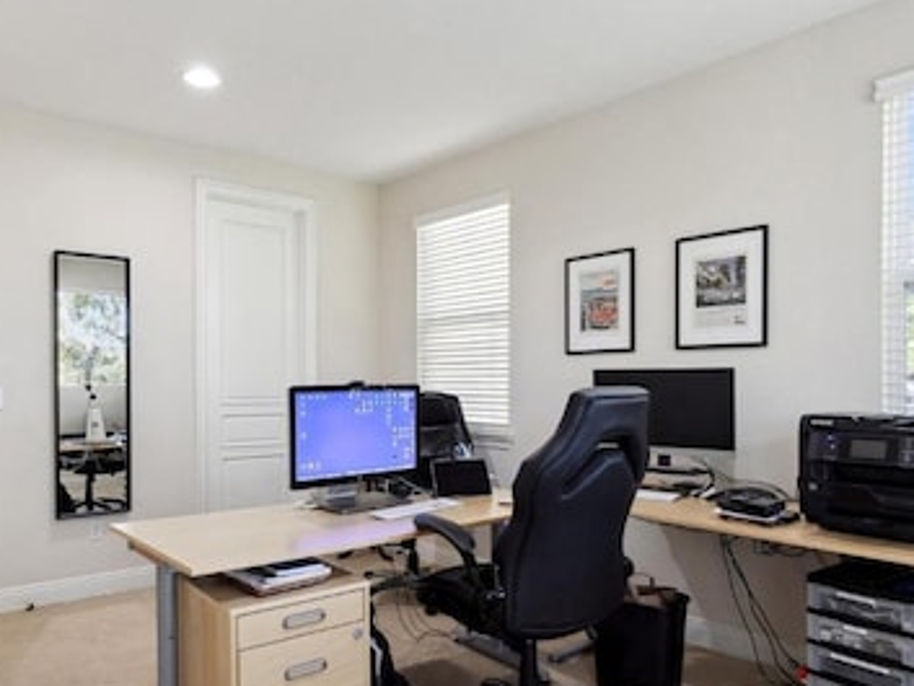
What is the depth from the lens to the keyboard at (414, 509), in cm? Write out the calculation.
Opposite edges: (372, 518), (459, 501)
Real span across the view ≈ 32.5 cm
Apparent span = √((459 − 372)² + (518 − 501)²) = 89 px
Focal length ≈ 730 px
Depth = focal length × real span ÷ apparent span = 730 × 32.5 ÷ 89 = 266.6 cm
